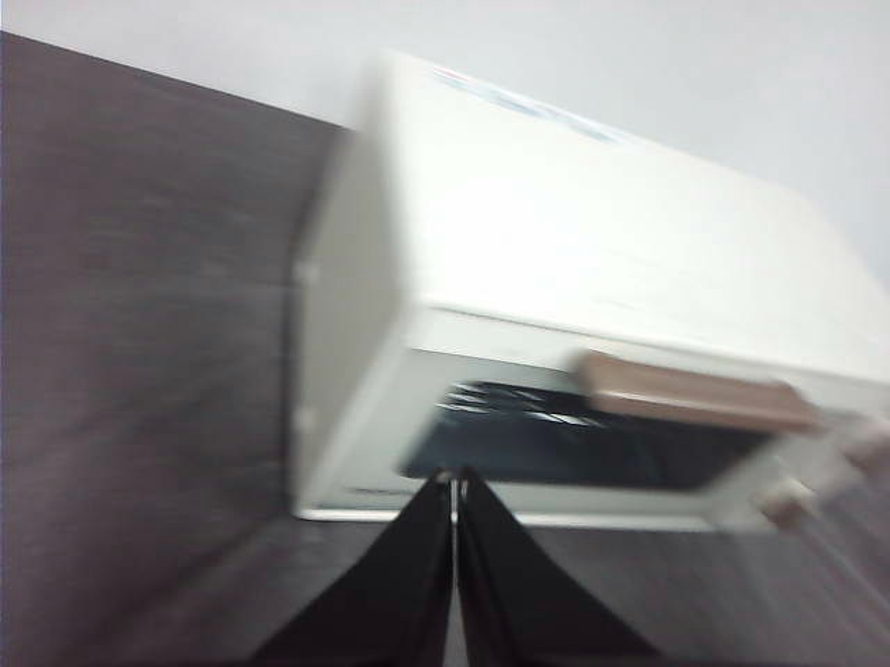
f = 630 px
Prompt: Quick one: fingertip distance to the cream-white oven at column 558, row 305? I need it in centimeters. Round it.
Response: About 15 cm

